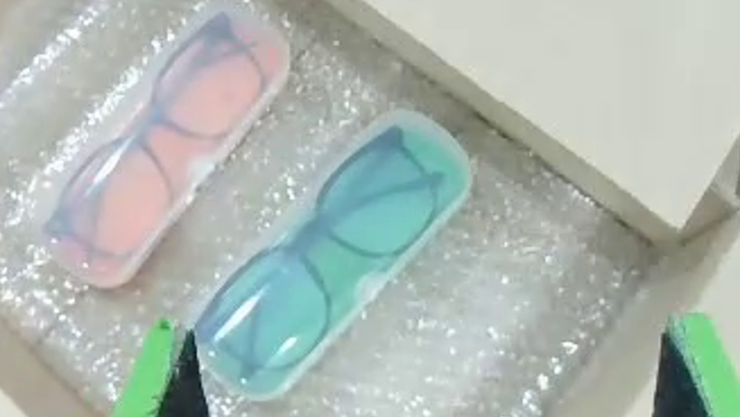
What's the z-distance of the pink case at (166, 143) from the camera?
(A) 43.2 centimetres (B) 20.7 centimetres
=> (A)
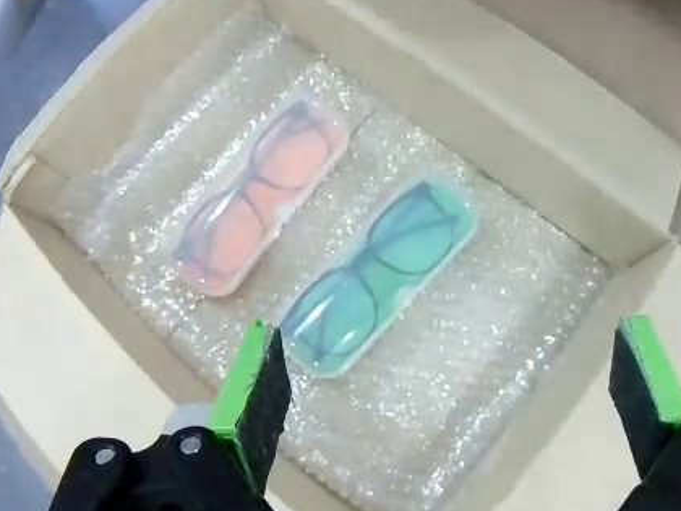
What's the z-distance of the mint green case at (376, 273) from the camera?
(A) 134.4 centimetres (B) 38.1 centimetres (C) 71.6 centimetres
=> (B)
